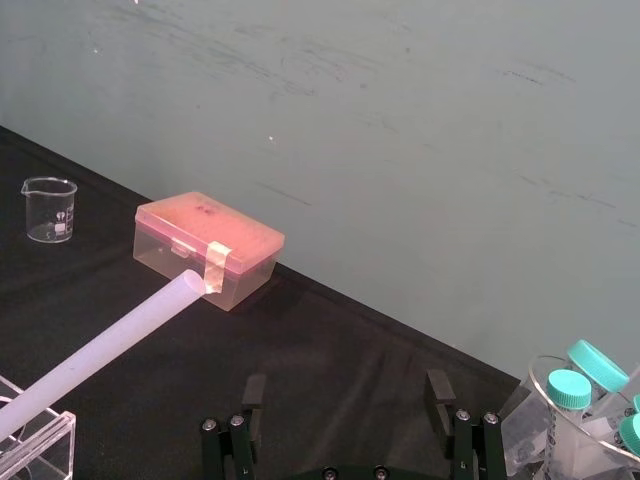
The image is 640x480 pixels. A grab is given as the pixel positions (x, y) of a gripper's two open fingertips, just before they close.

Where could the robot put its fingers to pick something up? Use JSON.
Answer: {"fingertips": [[7, 213], [88, 216]]}

